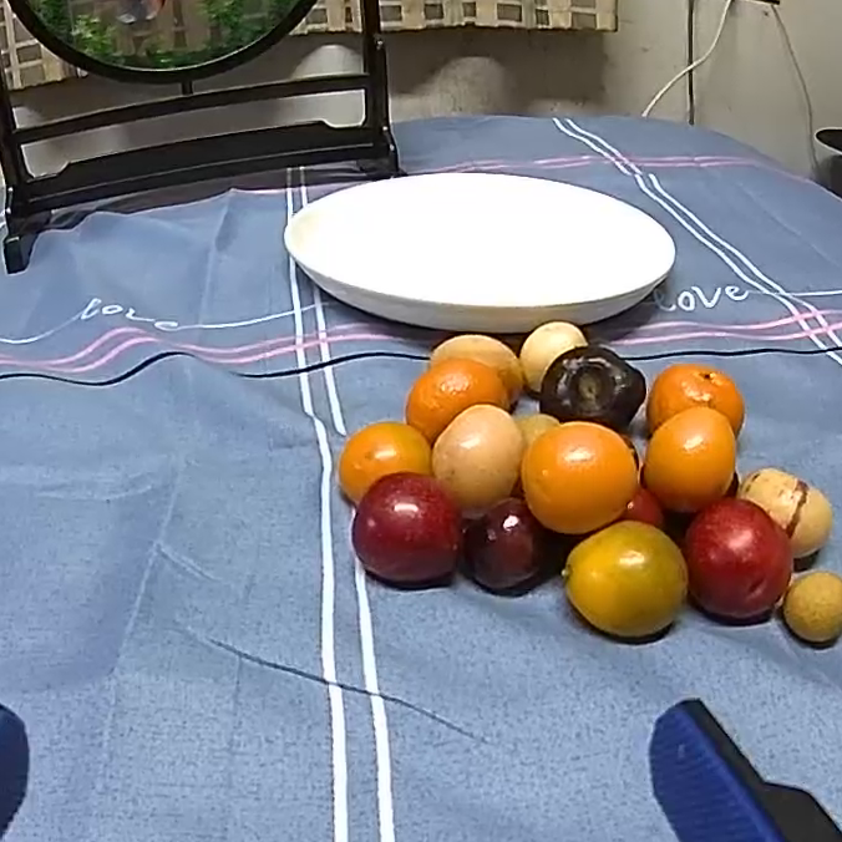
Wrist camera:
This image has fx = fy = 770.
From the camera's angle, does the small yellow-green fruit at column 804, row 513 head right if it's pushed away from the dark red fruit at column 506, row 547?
Yes
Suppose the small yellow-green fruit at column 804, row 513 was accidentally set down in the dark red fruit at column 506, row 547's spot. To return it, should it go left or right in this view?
Right
